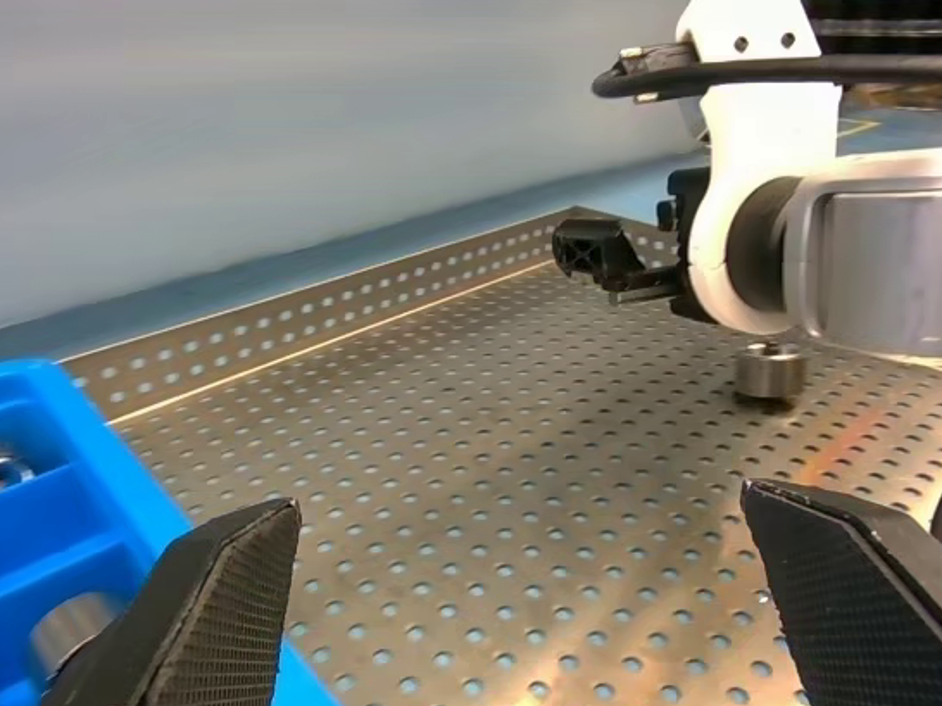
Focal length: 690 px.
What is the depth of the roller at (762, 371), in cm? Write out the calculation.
Real size ≈ 3.4 cm
Opposite edges: (737, 371), (806, 371)
Size in pixels = 806 - 737 = 69 px
Distance from the camera = focal length × real size / size in pixels = 690 × 3.4 / 69 = 34.0 cm
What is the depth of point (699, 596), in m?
0.253
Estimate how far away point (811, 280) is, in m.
0.208
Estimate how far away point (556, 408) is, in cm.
36.3
